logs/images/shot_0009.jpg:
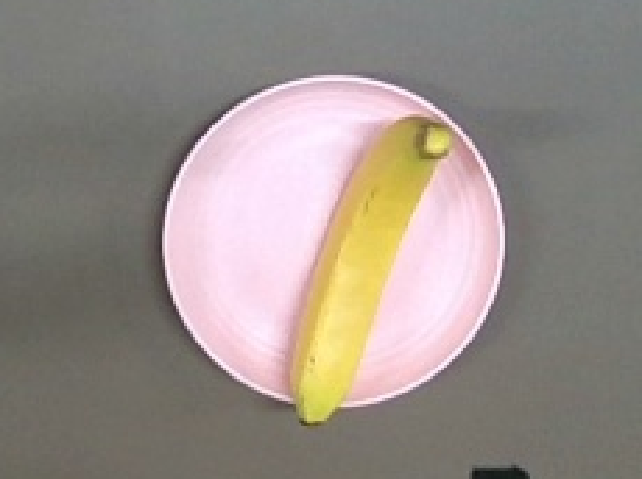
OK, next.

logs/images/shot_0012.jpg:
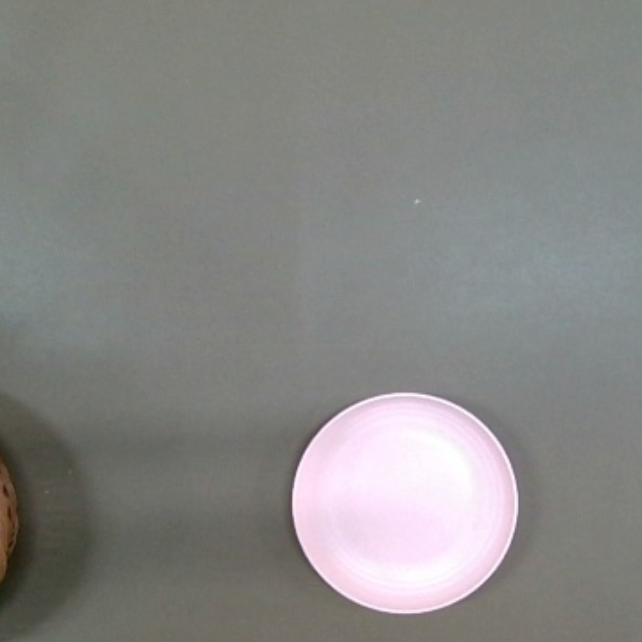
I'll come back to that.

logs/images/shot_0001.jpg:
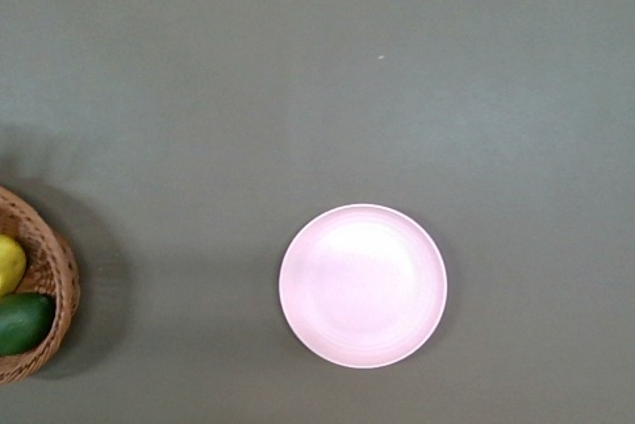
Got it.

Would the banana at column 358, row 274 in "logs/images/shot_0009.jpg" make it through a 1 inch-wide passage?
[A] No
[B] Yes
[A]
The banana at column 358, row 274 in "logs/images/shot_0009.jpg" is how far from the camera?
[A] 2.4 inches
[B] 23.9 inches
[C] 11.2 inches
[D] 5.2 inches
[B]
